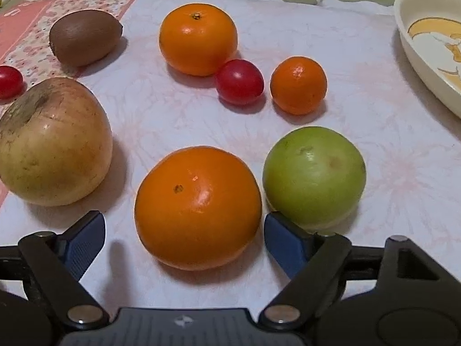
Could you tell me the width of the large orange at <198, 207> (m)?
0.06

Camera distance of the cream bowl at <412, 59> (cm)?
21

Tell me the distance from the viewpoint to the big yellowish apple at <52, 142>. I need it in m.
0.15

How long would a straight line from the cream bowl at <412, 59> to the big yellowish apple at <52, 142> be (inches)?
10

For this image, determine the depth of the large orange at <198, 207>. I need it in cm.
13

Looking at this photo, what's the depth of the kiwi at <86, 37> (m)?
0.25

